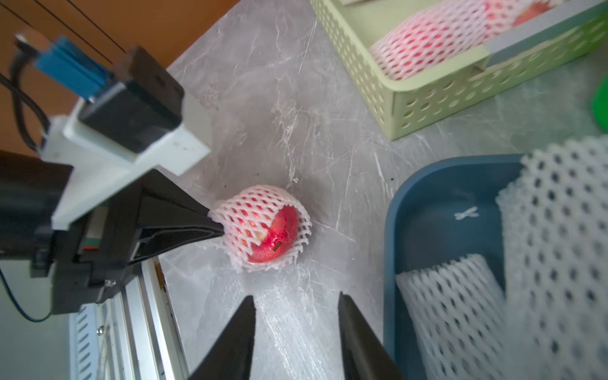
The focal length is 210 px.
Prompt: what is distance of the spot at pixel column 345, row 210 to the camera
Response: I'd say 22.0 centimeters.

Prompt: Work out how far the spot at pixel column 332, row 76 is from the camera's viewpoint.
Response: 28.9 centimeters.

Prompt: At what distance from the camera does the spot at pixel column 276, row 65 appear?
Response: Depth: 33.5 centimeters.

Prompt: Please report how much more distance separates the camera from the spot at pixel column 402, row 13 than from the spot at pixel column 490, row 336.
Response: By about 16.0 centimeters.

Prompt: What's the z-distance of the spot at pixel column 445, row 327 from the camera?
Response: The spot at pixel column 445, row 327 sits about 12.8 centimeters away.

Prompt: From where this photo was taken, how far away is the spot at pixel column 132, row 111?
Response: The camera is 8.7 centimeters from the spot at pixel column 132, row 111.

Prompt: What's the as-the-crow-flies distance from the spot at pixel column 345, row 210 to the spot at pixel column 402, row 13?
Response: I'd say 25.9 centimeters.

